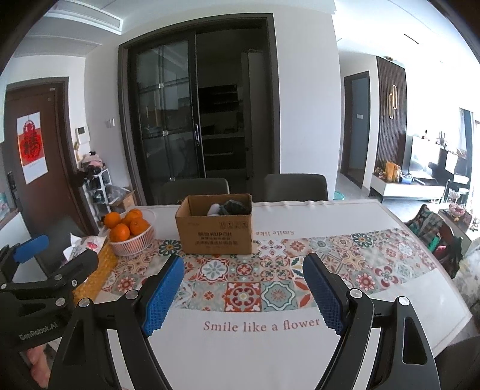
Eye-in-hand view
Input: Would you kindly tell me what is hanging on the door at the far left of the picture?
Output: It is a white bag or sheet with a red design on it.
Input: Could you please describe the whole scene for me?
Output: A white table with a patterned tile-like design stands in a bright room with white walls and dark-framed doors. A brown box with dark items inside and a basket of round orange fruit sit on the table, with two dark chairs behind it. Black and blue gripper parts reach in from the lower edges and the left side of the picture.
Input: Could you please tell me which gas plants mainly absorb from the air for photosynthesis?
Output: Carbon dioxide
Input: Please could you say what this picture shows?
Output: It shows a robot's gripper view over a patterned table in a home-like room.
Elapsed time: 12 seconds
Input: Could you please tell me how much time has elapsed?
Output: 12 seconds
Input: Depth reading at the oranges seen at (127, 226)? Give it in cm. Just the number.
Output: 60
Input: Before I do anything, I need to know how wide the cardboard box seen at (217, 229) is. Give it in cm. Just the number.
Output: 23
